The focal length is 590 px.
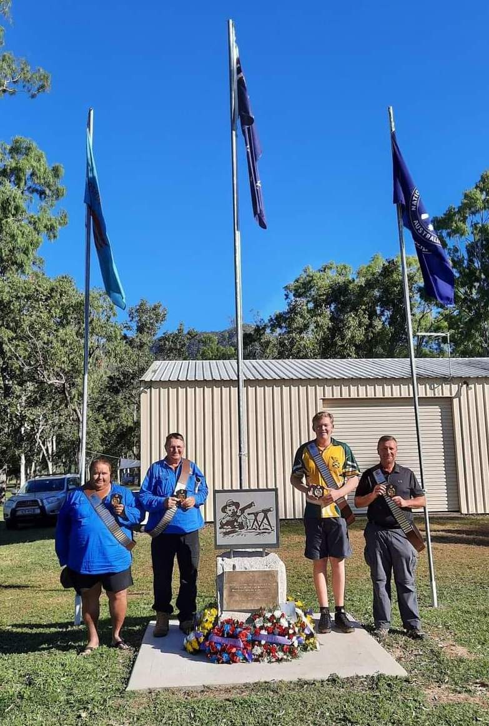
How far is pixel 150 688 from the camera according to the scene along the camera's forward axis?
4.13 m

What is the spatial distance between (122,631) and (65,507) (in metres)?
1.47

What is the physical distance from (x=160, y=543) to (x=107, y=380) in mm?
31565

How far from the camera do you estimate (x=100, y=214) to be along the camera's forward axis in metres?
6.78

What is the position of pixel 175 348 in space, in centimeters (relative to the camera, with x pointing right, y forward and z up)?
(-512, 4384, 109)

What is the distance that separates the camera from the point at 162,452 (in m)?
13.4

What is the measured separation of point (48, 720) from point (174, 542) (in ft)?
5.73

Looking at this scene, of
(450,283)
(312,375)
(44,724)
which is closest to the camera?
(44,724)

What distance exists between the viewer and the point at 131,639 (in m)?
5.29

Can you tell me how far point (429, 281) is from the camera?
21.0 feet

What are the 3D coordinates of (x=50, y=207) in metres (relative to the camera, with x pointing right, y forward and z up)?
(-6.49, 19.69, 5.19)

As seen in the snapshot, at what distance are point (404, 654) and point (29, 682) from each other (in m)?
2.87

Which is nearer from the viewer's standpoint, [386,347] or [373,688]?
[373,688]

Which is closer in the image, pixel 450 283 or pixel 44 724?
pixel 44 724

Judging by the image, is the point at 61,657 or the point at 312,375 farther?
the point at 312,375

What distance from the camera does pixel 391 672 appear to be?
4.29 m

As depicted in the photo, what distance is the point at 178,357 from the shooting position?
44406mm

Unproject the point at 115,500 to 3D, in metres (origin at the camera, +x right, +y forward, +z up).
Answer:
(-1.08, 4.94, -1.15)

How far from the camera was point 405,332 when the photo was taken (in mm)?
32750

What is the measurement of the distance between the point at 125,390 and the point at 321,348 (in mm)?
12474

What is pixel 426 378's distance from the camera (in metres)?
14.3

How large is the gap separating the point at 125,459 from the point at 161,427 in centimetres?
2810

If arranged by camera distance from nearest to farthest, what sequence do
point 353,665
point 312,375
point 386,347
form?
point 353,665 → point 312,375 → point 386,347
